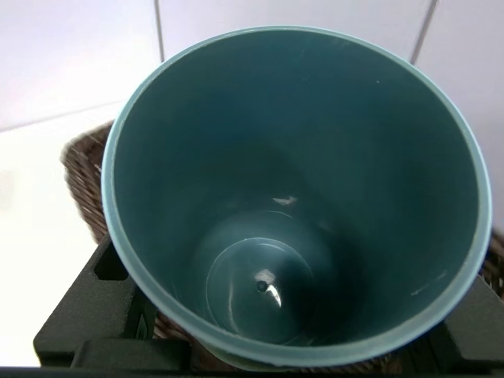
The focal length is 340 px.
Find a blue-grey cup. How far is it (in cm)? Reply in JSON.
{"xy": [297, 189], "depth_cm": 14.4}
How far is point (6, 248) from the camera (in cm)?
32.0
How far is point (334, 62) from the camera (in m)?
0.098
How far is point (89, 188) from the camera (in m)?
0.239
